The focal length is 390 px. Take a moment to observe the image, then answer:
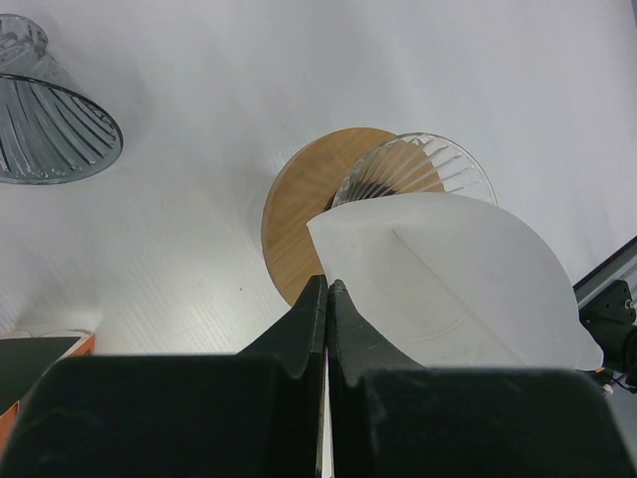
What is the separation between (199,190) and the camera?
1.060 feet

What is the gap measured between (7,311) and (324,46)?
33.4 cm

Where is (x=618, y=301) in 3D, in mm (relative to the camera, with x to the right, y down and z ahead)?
(411, 86, 536)

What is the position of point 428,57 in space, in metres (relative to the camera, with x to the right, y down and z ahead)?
(0.108, -0.188, 0.398)

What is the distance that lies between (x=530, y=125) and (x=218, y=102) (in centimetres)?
36.2

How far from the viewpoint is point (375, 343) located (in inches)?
3.37

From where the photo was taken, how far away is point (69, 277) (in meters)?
0.292

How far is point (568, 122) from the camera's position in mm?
486

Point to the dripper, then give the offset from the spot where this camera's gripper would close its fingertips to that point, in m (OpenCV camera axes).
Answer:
(413, 164), offset (0.050, -0.062, 0.072)

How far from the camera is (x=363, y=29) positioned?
14.47 inches

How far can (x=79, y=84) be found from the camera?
0.284 metres

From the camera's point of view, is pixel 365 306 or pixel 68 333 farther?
pixel 68 333

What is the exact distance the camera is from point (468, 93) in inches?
16.58

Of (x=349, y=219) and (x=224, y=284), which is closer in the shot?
(x=349, y=219)

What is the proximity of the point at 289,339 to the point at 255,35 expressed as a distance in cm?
31.6

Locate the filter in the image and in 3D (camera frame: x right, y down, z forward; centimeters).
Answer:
[447, 279], at (5.9, 1.9, 18.7)

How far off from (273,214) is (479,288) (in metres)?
0.108

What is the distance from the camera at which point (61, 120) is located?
0.914 feet
